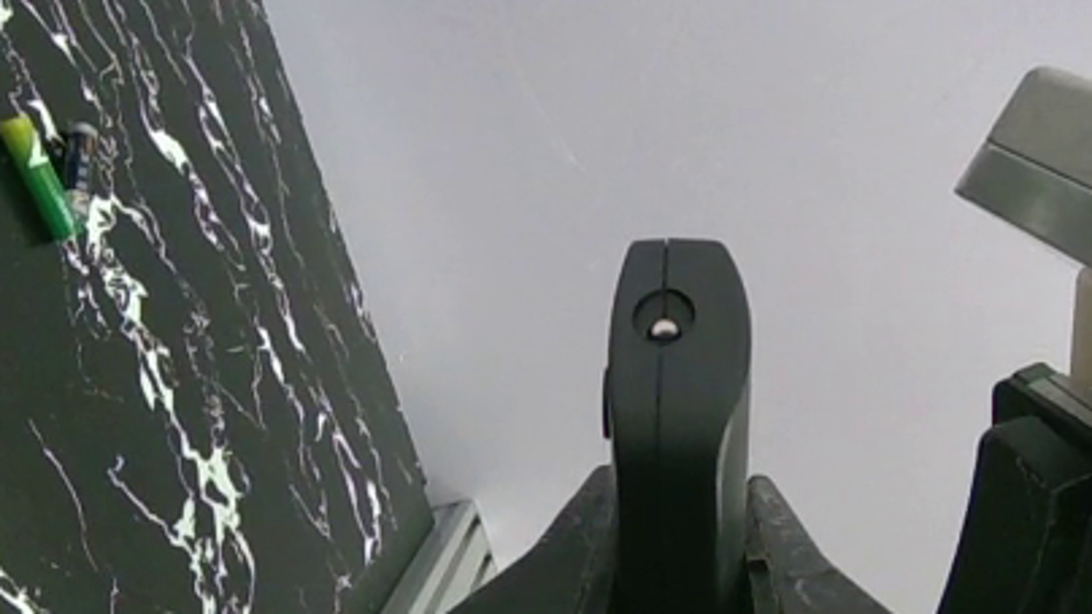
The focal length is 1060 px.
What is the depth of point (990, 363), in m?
0.762
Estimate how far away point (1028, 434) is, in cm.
18.2
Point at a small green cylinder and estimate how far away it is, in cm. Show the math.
Location: (20, 133)
Edge pixels: (11, 119), (69, 235)
Span in the image = sqrt((69 - 11)^2 + (235 - 119)^2) = 130 px
True span ≈ 4.2 cm
Distance from the camera = focal length * true span / span in the image = 1060 * 4.2 / 130 = 34.2 cm
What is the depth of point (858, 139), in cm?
72.1
